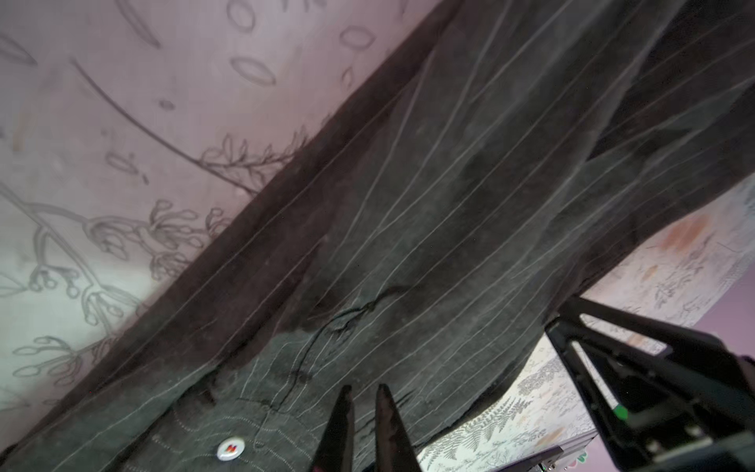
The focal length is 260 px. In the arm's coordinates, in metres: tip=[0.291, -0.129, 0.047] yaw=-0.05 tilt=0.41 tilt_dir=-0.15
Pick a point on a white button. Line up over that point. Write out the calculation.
White button: pixel (232, 446)
Going straight down, the gripper lands at: (335, 332)
Gap right in the picture: about -0.052 m
Gap up in the picture: about -0.042 m
Picture right, in the arm's axes = (cos(yaw), sin(yaw)) = (cos(-0.05), sin(-0.05)) = (0.999, -0.050)
Picture up, in the arm's axes = (-sin(yaw), cos(yaw)) = (0.050, 0.999)
Move = gap right * picture right + gap up * picture up = -0.052 * (0.999, -0.050) + (-0.042) * (0.050, 0.999) = (-0.054, -0.039) m
New position = tip + move = (0.291, -0.129) + (-0.054, -0.039) = (0.237, -0.168) m
Distance to move = sqrt((-0.054)^2 + (-0.039)^2) = 0.067 m
Lined up before moving (within 0.02 m)? 0.067 >= 0.02, so no
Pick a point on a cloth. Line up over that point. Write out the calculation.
Cloth: pixel (549, 125)
Going straight down, the gripper lands at: (335, 332)
Gap right in the picture: about 0.077 m
Gap up in the picture: about 0.081 m
Picture right, in the arm's axes = (cos(yaw), sin(yaw)) = (cos(-0.05), sin(-0.05)) = (0.999, -0.050)
Picture up, in the arm's axes = (-sin(yaw), cos(yaw)) = (0.050, 0.999)
Move = gap right * picture right + gap up * picture up = 0.077 * (0.999, -0.050) + 0.081 * (0.050, 0.999) = (0.081, 0.077) m
New position = tip + move = (0.291, -0.129) + (0.081, 0.077) = (0.372, -0.052) m
Distance to move = sqrt(0.081^2 + 0.077^2) = 0.112 m
Lined up before moving (within 0.02 m)? 0.112 >= 0.02, so no
